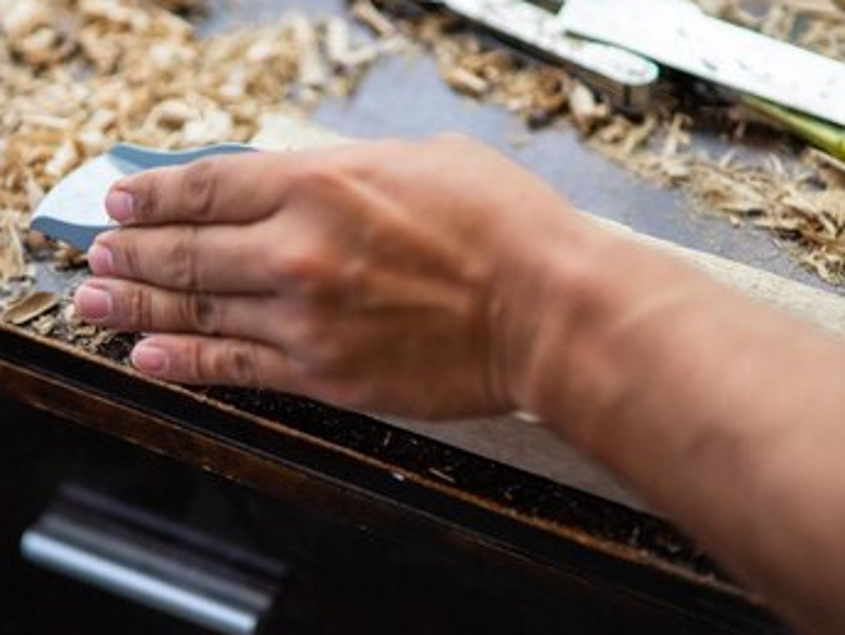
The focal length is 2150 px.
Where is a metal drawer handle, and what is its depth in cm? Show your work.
Location: (155, 562)
Edge pixels: (35, 523), (273, 604)
Apparent span = sqrt((273 - 35)^2 + (604 - 523)^2) = 251 px
True span: about 8.0 cm
Depth = focal length * true span / apparent span = 2150 * 8.0 / 251 = 68.5 cm
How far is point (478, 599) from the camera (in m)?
0.630
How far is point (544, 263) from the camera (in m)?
0.535
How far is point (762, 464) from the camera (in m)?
0.500
